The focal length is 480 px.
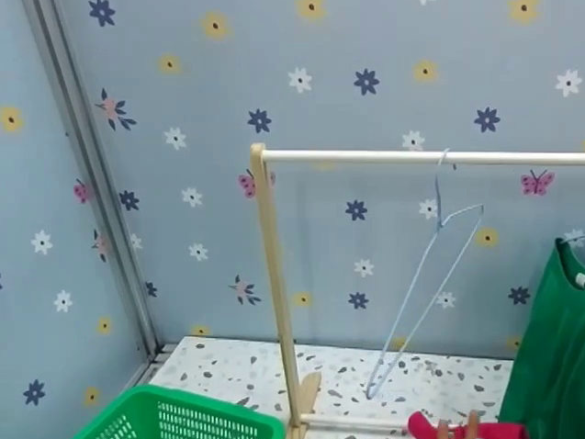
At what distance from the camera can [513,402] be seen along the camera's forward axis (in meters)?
0.679

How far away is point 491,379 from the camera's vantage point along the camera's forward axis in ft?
2.631

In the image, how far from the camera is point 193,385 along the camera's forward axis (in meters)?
0.898

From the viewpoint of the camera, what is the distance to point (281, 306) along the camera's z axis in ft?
2.161

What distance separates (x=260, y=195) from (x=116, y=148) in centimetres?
39.8

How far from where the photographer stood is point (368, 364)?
87.6 cm

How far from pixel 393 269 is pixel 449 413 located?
10.48 inches

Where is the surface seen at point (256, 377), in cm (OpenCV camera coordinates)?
(-6.4, 29.1, 89.2)

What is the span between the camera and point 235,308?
3.224 feet

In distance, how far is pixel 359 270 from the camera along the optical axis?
0.870 metres

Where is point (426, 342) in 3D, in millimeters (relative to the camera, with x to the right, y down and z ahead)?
(252, 234, 879)

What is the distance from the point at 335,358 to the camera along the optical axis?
0.899 metres

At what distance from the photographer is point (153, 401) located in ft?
2.428

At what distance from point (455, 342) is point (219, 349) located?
0.464 meters

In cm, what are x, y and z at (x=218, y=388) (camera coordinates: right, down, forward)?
(-12.9, 30.3, 87.9)
